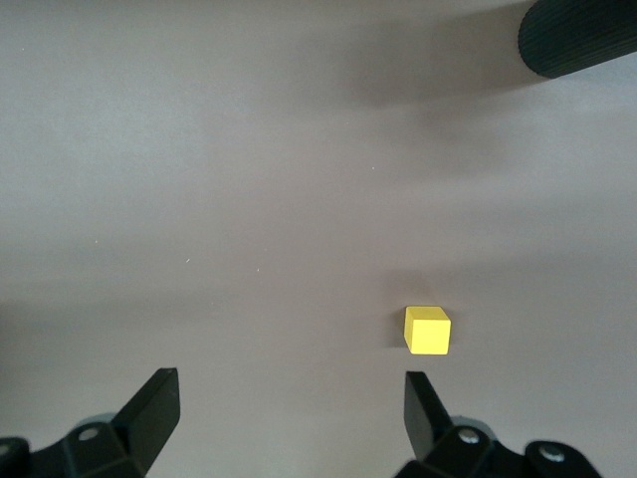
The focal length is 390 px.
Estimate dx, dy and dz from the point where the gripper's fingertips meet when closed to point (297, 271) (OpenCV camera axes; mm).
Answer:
(-23, -17, 377)

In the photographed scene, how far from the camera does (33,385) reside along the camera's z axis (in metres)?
0.59

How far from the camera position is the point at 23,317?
0.56 m

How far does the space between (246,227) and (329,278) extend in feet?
0.44

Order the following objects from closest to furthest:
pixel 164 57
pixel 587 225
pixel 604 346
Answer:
pixel 164 57, pixel 587 225, pixel 604 346

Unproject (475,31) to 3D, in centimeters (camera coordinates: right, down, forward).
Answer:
(18.9, -25.7, 46.8)

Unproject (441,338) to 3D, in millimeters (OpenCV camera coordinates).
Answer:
(157, 127, 500)

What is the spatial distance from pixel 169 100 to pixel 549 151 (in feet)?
1.63

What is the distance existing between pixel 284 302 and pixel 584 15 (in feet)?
1.49

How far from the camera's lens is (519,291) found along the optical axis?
0.54 m

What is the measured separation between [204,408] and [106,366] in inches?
6.32

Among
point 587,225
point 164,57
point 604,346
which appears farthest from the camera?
point 604,346

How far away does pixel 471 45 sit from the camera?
47.2 centimetres

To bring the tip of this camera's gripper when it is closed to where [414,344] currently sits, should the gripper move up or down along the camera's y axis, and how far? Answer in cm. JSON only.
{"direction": "down", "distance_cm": 7.6}

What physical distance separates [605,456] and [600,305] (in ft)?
0.84

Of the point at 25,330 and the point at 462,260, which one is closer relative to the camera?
the point at 462,260

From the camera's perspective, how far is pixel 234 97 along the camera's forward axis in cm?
49.0

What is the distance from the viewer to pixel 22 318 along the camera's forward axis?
564mm

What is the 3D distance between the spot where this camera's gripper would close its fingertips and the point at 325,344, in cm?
41.1

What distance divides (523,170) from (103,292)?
1.990ft

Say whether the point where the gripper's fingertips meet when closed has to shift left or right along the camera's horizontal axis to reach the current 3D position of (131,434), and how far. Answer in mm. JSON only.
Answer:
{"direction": "left", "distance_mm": 45}

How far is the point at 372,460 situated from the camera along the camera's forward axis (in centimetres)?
60.8

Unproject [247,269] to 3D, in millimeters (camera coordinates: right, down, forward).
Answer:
(-103, 40, 541)

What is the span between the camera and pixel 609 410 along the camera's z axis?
58.0 centimetres

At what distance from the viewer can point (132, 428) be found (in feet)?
0.37

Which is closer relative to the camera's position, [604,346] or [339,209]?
[339,209]
